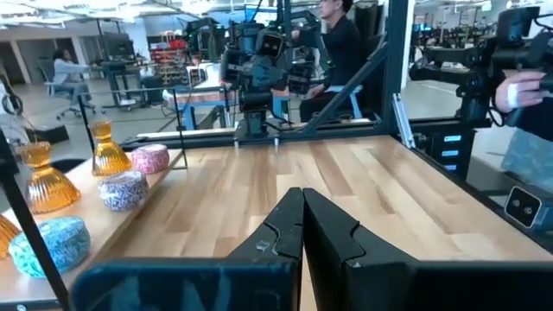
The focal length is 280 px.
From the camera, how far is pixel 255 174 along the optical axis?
0.594 m

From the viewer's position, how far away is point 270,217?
8.0 centimetres

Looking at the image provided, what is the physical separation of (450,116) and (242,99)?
64.3 cm

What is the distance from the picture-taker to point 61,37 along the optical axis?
3.265 m

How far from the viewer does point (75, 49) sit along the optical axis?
129.86 inches

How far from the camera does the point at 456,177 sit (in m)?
0.523

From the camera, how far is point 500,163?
277.2 cm

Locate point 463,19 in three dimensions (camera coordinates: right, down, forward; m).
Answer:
(1.838, -1.382, 2.743)

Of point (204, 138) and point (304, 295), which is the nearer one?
point (304, 295)

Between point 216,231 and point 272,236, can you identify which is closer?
point 272,236

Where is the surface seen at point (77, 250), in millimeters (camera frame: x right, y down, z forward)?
(-208, 95, 287)

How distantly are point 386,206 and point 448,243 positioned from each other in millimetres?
103

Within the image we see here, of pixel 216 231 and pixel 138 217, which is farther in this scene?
pixel 138 217

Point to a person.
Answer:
(341, 43)

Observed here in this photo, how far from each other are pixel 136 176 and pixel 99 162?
169mm

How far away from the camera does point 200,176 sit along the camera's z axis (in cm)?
60.2

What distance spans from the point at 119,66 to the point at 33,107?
52.08 inches

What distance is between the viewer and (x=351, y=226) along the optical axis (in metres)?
0.074
